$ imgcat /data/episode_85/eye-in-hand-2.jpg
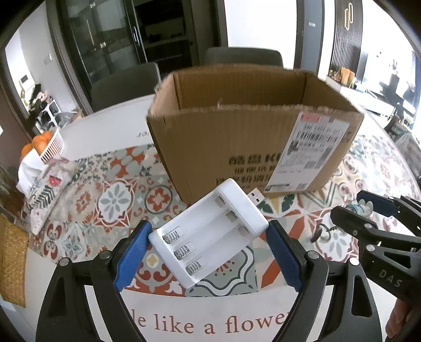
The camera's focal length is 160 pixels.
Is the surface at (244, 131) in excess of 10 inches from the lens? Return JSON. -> {"value": false}
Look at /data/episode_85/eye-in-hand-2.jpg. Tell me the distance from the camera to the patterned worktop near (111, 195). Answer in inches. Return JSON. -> {"value_in": 10.7}
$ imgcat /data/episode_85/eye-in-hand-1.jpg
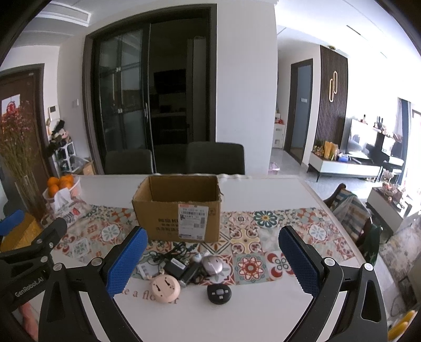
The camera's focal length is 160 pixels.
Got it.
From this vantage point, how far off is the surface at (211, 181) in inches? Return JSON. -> {"value_in": 20.3}
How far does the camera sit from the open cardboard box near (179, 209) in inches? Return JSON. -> {"value_in": 15.4}
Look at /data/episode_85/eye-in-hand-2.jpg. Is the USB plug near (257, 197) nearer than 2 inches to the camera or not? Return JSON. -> {"value": false}
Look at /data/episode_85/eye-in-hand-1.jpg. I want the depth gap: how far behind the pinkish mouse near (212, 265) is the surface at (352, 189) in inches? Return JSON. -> {"value_in": 65.6}
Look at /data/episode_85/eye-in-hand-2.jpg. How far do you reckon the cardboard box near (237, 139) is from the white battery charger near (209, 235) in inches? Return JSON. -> {"value_in": 3.4}
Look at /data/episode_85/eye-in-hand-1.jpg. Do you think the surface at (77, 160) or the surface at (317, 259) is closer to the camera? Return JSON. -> {"value": "surface at (317, 259)"}
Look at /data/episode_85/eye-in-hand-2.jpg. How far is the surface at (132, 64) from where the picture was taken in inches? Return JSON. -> {"value_in": 43.6}
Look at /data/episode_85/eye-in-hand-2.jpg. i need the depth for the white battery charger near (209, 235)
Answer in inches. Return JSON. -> {"value_in": 4.3}
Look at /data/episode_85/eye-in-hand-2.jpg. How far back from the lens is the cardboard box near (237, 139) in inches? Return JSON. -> {"value_in": 5.6}
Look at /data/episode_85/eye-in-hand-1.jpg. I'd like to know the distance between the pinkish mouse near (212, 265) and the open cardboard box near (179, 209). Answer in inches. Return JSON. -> {"value_in": 6.4}
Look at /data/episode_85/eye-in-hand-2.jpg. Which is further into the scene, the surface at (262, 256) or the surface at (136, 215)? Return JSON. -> {"value": "surface at (136, 215)"}
